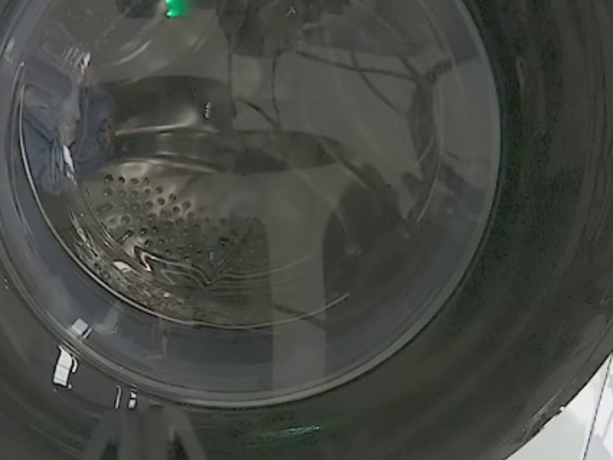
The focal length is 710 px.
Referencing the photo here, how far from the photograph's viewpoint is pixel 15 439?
386 mm

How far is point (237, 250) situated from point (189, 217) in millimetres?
35

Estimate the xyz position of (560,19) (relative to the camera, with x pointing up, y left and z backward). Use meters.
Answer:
(0.095, -0.114, -0.360)

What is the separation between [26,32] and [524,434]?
35.2cm

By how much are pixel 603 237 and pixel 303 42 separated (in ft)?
0.591

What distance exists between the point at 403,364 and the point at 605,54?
0.185 meters

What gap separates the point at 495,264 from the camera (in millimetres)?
401

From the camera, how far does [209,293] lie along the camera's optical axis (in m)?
0.432

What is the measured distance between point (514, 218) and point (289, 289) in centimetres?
12.8

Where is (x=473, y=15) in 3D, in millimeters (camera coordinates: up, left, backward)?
(103, -79, -375)

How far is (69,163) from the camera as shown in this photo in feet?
1.314

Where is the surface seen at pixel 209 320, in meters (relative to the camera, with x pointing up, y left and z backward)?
(-0.058, 0.060, -0.437)

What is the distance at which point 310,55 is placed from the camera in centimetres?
39.3

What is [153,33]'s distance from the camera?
0.381 meters

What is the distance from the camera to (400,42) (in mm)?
388

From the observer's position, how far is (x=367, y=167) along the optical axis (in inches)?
16.23

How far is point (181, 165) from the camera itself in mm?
409

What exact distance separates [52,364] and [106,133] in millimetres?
142
